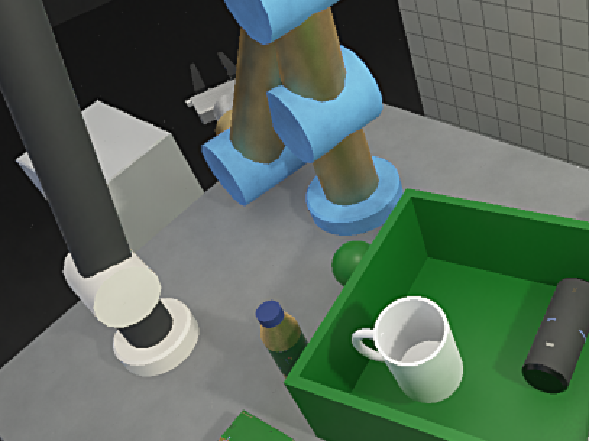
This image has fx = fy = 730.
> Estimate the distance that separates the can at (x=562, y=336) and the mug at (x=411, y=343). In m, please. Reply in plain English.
I get 0.167 m.
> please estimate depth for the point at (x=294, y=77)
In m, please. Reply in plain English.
That's 0.901 m.
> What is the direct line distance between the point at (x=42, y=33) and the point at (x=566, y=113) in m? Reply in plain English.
Approximately 0.911 m.
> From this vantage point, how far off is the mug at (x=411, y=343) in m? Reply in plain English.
That's 0.809 m.
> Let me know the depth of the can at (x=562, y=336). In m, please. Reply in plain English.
I'd estimate 0.762 m.
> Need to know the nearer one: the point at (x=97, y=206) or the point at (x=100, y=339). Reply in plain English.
The point at (x=97, y=206) is in front.
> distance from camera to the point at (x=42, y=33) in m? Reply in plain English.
Its depth is about 0.737 m.
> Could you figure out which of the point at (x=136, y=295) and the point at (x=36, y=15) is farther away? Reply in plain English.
The point at (x=136, y=295), I'd say.
